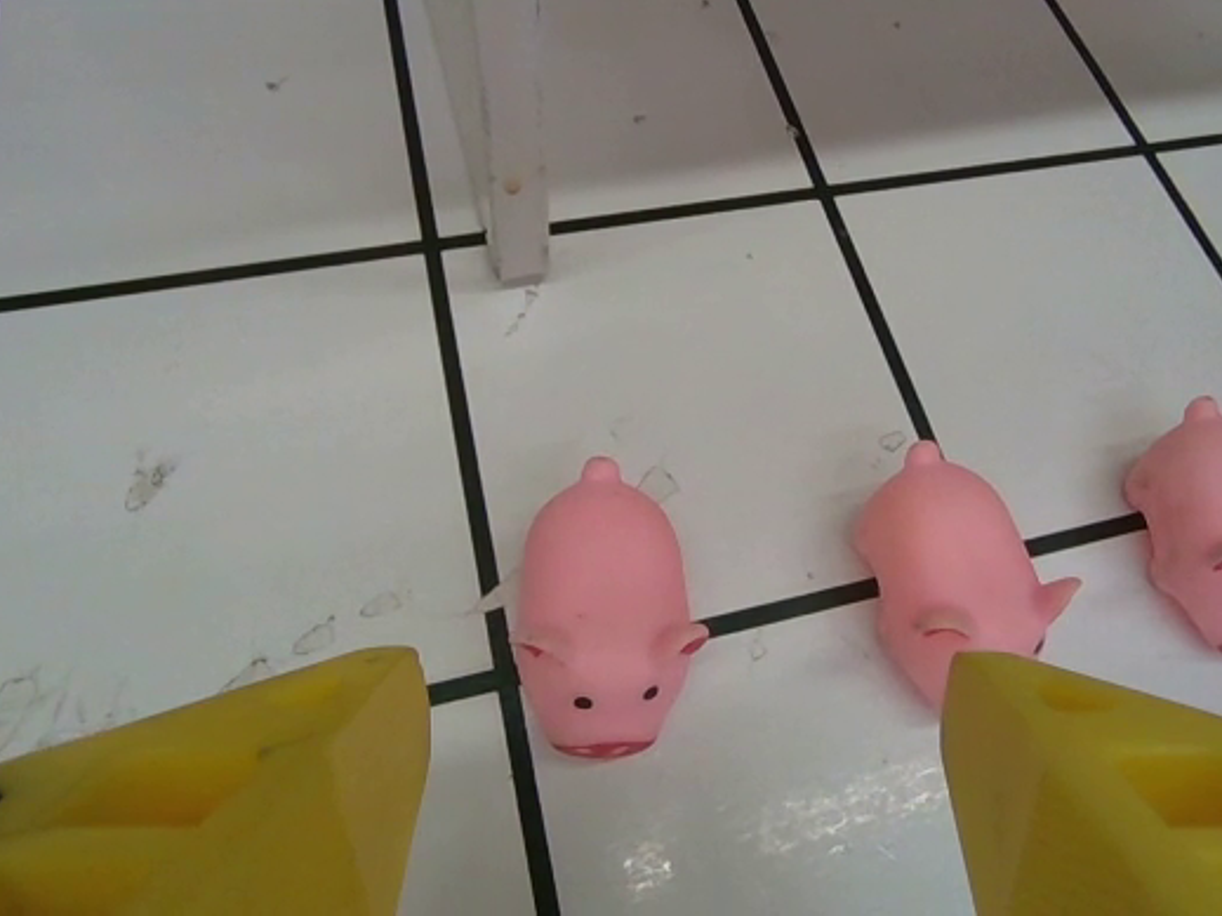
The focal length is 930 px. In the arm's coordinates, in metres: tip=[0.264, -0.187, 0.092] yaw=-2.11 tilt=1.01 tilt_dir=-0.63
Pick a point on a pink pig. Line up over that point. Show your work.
Pink pig: at (606, 639)
Going straight down, the gripper lands at: (611, 791)
Error right in the picture ≈ -0.004 m
Error up in the picture ≈ 0.020 m
Picture right, in the arm's axes = (cos(yaw), sin(yaw)) = (cos(-2.11), sin(-2.11)) = (-0.513, -0.858)
Picture up, in the arm's axes = (-sin(yaw), cos(yaw)) = (0.858, -0.513)
Move = error right × picture right + error up × picture up = -0.004 × (-0.513, -0.858) + 0.020 × (0.858, -0.513) = (0.019, -0.007) m
Target = tip + move = (0.264, -0.187) + (0.019, -0.007) = (0.283, -0.194) m
Length of the move = √(0.019² + (-0.007)²) = 0.02025 m
Lined up before moving (within 0.02 m)? 0.02025 ≥ 0.02, so no
